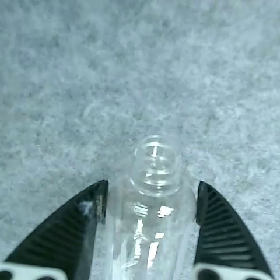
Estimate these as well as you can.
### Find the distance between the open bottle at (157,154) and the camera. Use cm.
~12.8 centimetres.

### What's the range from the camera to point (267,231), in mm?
~153 millimetres.

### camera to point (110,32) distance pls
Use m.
~0.104 metres.

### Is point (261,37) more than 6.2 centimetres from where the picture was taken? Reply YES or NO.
YES.

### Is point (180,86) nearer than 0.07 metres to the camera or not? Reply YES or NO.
NO.

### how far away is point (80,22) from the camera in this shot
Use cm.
~10.3 centimetres.

